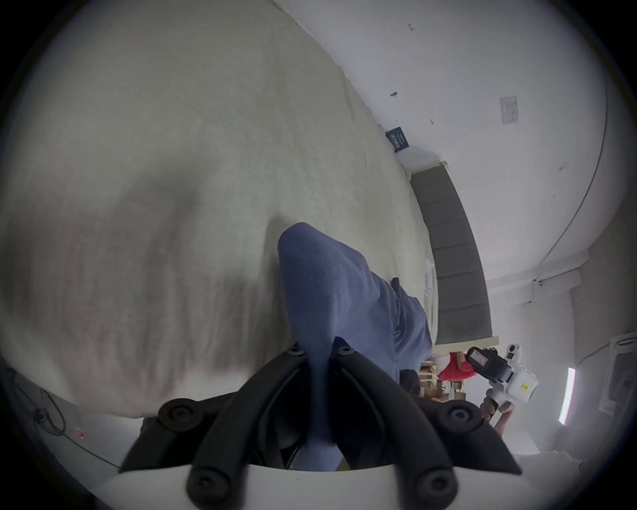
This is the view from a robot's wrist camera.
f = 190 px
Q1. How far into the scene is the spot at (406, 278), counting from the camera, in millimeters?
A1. 487 mm

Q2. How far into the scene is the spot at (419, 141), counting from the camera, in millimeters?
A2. 1009 mm

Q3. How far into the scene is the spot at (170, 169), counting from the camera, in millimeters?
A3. 80 mm

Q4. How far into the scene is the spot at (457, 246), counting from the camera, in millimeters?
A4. 816 mm

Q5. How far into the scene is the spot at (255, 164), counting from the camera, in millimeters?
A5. 133 mm

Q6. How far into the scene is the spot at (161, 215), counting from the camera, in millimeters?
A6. 76 mm

